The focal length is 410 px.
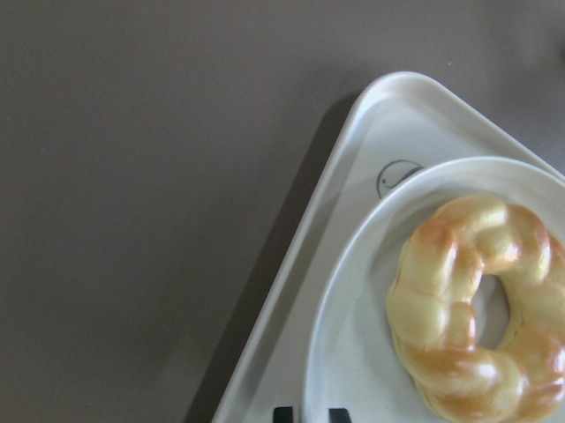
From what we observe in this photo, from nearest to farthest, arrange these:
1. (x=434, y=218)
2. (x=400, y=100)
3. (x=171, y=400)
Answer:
1. (x=171, y=400)
2. (x=434, y=218)
3. (x=400, y=100)

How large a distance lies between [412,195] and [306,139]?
56mm

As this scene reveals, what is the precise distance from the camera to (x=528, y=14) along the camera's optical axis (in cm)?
25.3

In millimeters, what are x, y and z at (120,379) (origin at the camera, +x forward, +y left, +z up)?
(151, 60, -61)

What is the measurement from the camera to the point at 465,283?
17.1 centimetres

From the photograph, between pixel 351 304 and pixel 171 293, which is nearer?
pixel 171 293

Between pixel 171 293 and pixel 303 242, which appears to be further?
pixel 303 242

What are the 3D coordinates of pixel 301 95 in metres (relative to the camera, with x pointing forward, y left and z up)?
(0.190, -0.009, 0.055)

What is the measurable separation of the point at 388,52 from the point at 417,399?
169 mm

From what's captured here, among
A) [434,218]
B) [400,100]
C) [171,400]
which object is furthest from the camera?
[400,100]

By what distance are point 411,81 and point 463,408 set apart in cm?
15.1

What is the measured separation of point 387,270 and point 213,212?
83mm

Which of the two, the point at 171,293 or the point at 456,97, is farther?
the point at 456,97

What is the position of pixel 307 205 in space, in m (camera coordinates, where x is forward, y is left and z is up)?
(0.185, -0.011, 0.004)

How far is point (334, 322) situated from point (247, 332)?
0.038 metres

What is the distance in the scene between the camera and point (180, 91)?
0.554ft

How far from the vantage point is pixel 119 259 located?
0.154 meters

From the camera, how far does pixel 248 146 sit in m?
0.178

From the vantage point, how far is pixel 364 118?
200mm

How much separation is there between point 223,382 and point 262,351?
0.020 m

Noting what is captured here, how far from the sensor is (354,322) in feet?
0.594

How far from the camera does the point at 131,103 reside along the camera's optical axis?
16.2 centimetres

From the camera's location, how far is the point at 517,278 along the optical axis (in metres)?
0.189
